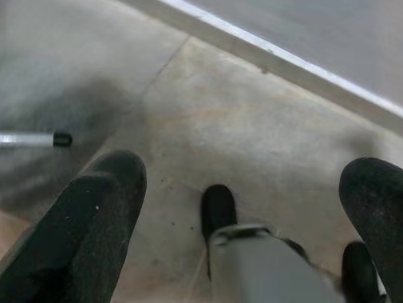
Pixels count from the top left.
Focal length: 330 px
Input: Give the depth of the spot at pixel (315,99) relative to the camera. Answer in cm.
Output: 67.8 cm.
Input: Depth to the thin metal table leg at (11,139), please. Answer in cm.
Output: 65.7 cm.
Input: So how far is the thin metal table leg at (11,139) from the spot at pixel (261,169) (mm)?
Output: 503 mm.
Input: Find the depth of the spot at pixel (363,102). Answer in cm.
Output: 61.9 cm.
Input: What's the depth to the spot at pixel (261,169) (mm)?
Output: 674 mm.
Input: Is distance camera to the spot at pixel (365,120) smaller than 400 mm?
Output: No.
